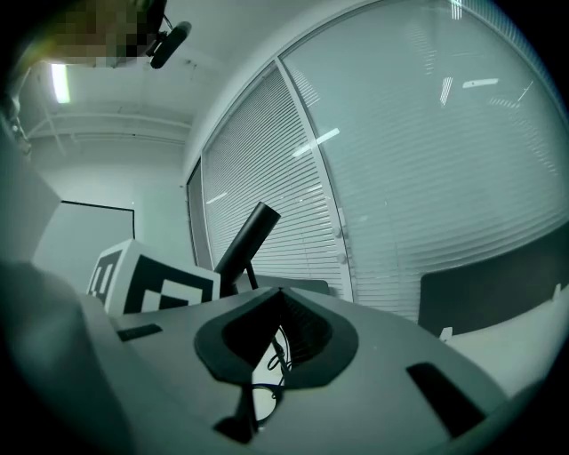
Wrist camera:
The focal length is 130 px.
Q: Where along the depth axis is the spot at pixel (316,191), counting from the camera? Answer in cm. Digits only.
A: 51.5
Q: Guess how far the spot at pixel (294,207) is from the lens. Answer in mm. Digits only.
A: 587
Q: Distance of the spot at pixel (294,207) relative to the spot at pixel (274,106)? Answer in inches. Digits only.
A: 24.0
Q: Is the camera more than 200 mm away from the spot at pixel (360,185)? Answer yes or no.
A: Yes
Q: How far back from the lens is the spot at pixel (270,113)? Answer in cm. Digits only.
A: 64.0
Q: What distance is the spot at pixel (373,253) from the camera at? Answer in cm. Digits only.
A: 38.8
